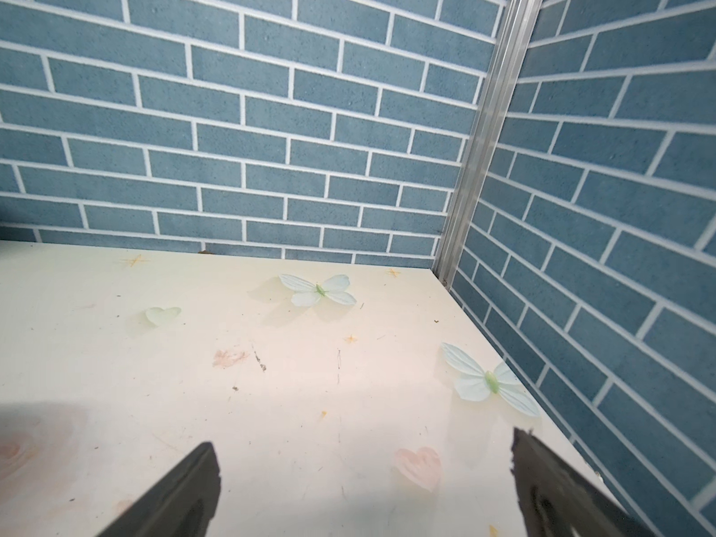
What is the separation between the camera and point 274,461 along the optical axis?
0.218 m

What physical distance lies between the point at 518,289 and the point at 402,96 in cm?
31.4

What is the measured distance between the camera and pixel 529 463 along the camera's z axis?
0.270 ft

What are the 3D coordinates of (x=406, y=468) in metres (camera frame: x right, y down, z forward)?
(0.038, 0.145, 0.231)

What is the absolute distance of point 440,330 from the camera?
15.93 inches

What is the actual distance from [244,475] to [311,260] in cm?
37.1

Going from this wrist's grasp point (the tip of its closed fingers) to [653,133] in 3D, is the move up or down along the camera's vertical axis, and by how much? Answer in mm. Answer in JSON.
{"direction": "up", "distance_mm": 169}

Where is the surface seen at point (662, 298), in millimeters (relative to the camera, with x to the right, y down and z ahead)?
(273, 25, 269)

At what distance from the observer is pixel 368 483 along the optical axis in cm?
21.6

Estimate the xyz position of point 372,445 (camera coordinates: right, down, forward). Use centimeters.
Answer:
(1.2, 13.5, 24.3)

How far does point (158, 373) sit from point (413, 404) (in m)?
0.235

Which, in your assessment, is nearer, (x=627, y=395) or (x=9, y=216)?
(x=627, y=395)

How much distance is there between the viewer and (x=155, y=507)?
2.60 inches

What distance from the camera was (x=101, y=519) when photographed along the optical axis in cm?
17.3

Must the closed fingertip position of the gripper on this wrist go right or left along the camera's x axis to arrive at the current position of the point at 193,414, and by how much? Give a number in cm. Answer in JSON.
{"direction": "left", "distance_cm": 13.4}

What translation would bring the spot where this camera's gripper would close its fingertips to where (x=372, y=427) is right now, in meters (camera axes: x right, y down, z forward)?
(0.012, 0.075, 0.164)

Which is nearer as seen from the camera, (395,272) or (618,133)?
(618,133)

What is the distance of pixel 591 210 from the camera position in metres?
0.337

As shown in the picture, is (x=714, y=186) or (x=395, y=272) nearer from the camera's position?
(x=714, y=186)

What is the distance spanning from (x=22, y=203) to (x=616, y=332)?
2.470 feet

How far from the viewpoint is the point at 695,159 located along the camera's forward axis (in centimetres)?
24.9

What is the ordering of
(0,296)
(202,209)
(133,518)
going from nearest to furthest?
(133,518), (0,296), (202,209)

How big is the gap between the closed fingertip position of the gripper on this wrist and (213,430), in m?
0.189

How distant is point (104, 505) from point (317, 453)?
13.2cm

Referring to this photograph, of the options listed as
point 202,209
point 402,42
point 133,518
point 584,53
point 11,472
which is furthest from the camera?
point 202,209

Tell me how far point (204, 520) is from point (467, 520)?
0.649 ft

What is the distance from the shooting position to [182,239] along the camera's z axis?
1.602ft
